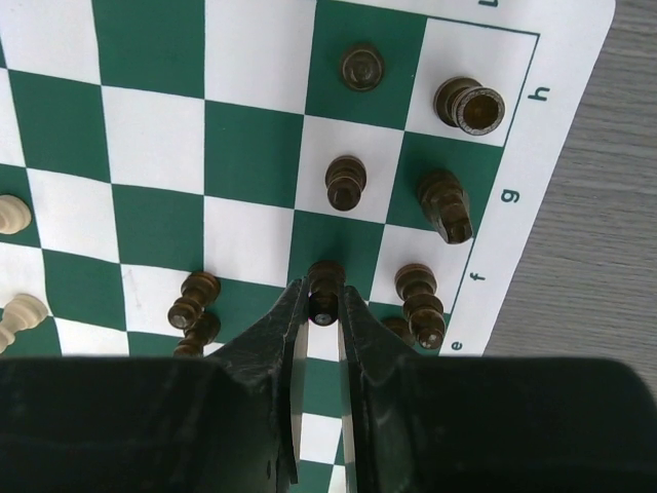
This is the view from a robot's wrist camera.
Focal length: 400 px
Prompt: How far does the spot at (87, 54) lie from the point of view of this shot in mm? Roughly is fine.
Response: 142 millimeters

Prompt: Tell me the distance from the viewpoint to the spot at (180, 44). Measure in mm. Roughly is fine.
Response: 139 millimeters

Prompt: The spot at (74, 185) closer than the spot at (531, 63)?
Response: No

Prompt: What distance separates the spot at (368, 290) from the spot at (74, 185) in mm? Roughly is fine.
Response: 129 millimeters

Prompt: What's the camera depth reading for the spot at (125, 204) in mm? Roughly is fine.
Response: 165 millimeters

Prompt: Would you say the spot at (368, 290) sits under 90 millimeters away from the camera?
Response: No

